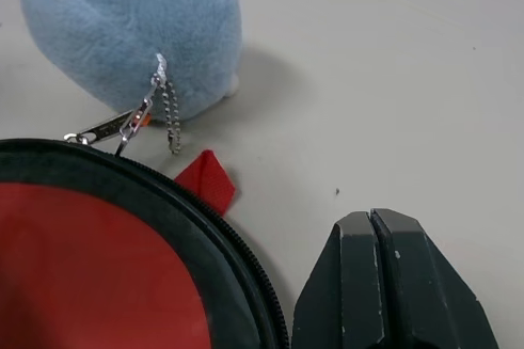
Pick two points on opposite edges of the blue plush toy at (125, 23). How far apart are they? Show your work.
Real span ~ 8.0 cm
Opposite edges: (26, 23), (241, 23)
Apparent span = 241 - 26 = 215 px
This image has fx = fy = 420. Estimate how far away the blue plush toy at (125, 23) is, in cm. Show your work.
Distance from the camera = focal length * real span / apparent span = 420 * 8.0 / 215 = 15.6 cm
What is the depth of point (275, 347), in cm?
12.4
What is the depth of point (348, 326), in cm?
6.2
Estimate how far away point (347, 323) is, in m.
0.06
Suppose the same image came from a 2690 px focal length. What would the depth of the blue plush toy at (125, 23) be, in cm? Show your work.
Distance from the camera = focal length * real span / apparent span = 2690 * 8.0 / 215 = 100.1 cm
